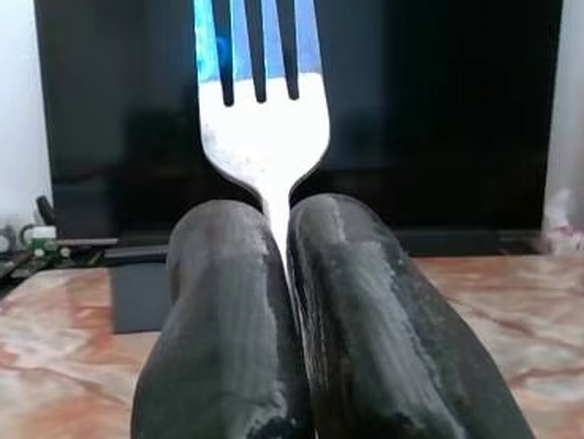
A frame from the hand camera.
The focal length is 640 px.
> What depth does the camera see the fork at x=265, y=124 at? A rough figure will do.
Approx. 11 cm.
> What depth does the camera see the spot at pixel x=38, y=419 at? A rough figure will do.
Approx. 44 cm.
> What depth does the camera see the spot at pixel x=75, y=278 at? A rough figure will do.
Approx. 80 cm.
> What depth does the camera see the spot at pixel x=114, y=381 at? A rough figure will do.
Approx. 50 cm.
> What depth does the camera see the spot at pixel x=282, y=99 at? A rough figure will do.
Approx. 11 cm.
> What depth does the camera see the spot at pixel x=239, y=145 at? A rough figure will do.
Approx. 11 cm.
